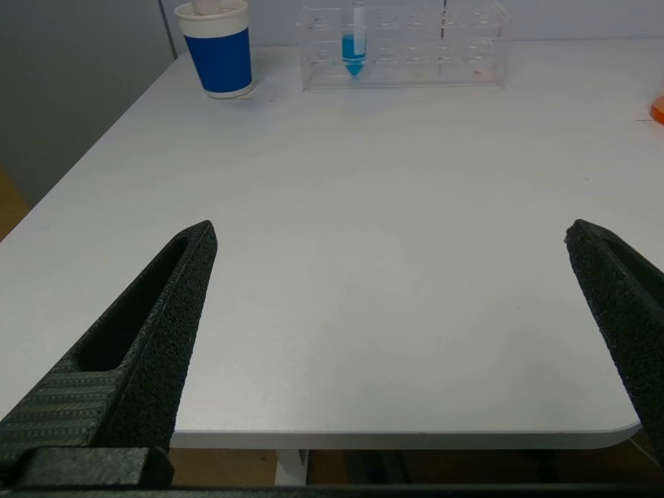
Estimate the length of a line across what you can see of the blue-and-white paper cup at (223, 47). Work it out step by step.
Actual size ≈ 6.6 cm
Opposite edges: (188, 50), (249, 46)
Size in pixels = √((249 − 188)² + (50 − 46)²) = 61 px
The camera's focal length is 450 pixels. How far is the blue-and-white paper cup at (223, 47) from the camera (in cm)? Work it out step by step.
Distance from the camera = focal length × actual size ÷ size in pixels = 450 × 6.6 ÷ 61 = 48.7 cm
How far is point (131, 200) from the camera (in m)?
0.371
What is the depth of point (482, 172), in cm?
38.0
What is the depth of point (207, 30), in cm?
46.8
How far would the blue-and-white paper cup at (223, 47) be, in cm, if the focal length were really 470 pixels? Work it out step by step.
Distance from the camera = focal length × actual size ÷ size in pixels = 470 × 6.6 ÷ 61 = 50.9 cm
